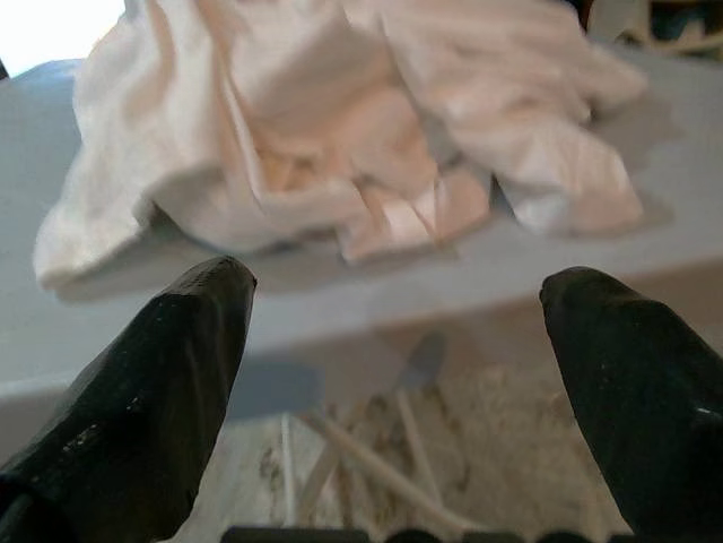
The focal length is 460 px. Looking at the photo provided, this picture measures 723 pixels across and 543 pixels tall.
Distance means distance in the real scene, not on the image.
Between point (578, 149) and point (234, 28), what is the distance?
16.0 cm

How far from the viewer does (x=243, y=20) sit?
0.207m

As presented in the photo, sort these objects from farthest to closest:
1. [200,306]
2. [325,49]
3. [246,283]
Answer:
[325,49] > [246,283] > [200,306]

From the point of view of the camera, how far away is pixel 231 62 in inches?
7.54

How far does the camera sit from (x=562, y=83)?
238mm

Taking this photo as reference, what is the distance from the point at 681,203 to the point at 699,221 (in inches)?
0.57

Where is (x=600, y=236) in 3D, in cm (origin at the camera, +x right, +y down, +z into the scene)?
(10.5, -1.3, 20.0)

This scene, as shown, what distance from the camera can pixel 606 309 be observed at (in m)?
0.078

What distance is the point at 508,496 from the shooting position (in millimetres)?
838

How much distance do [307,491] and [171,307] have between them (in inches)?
26.84

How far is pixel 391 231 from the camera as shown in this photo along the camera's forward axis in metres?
0.199

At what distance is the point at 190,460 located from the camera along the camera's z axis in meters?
0.070

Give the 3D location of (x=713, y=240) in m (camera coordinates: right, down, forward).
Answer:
(0.150, -0.011, 0.194)

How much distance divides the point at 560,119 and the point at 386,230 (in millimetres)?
92

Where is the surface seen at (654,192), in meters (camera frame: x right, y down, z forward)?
(0.144, -0.036, 0.222)

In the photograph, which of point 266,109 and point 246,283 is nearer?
point 246,283

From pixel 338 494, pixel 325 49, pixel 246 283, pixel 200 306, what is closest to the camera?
pixel 200 306

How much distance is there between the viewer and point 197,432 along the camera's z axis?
0.233ft

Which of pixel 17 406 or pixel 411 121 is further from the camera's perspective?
pixel 411 121

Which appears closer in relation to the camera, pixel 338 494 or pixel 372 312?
pixel 372 312

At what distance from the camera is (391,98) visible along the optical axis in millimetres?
211

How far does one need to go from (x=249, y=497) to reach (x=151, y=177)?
2.855ft

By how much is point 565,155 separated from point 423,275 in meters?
0.079
